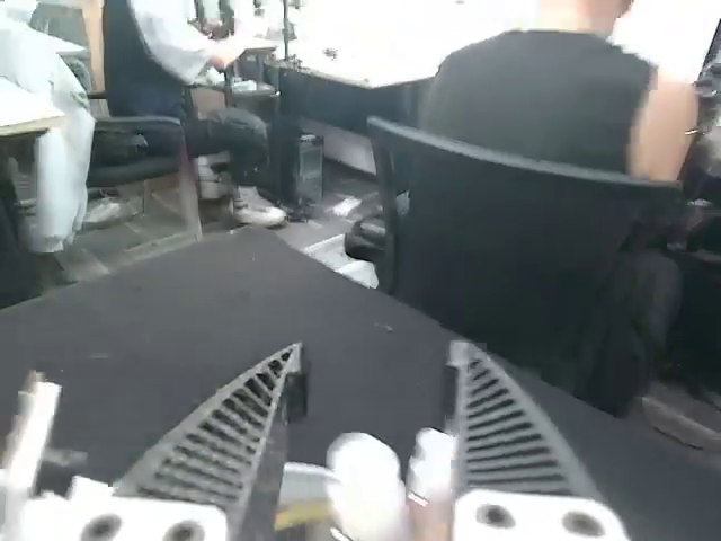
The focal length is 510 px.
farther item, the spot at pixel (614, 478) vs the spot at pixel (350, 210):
spot at pixel (350, 210)
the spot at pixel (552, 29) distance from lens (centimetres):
69.7
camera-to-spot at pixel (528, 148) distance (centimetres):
70.2
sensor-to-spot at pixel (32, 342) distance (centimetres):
54.4
